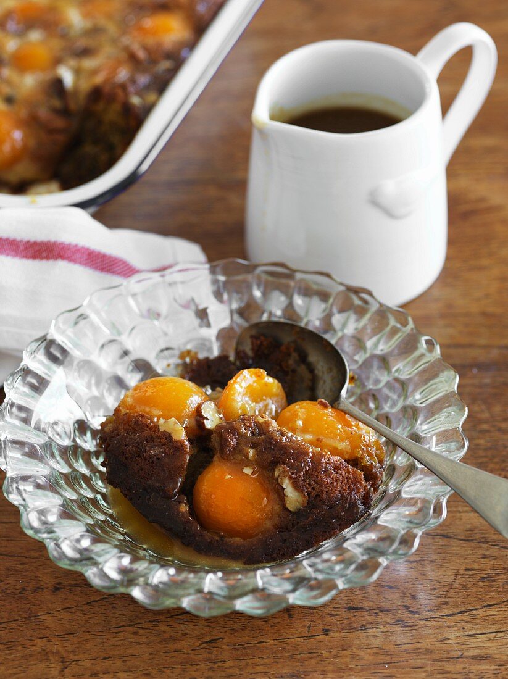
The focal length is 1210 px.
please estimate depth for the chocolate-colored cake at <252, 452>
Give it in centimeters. 40.6
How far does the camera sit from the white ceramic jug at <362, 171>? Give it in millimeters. 479
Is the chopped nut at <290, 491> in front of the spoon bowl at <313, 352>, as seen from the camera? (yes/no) yes
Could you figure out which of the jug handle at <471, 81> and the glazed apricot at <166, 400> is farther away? jug handle
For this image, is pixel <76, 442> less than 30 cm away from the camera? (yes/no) no
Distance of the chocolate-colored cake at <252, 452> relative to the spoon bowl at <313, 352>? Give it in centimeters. 7.5
